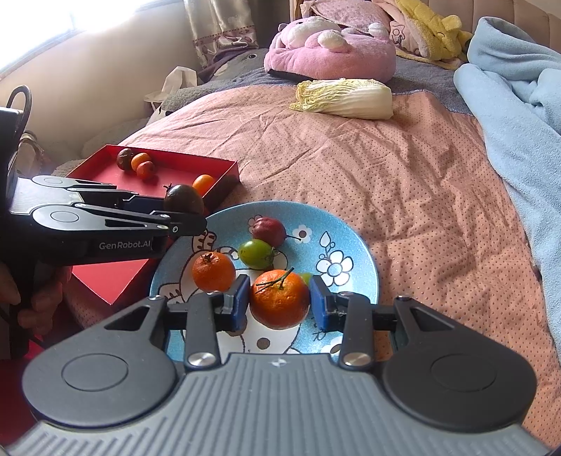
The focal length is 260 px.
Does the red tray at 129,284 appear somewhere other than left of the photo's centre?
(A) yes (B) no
B
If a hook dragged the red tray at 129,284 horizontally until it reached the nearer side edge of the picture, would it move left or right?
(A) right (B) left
B
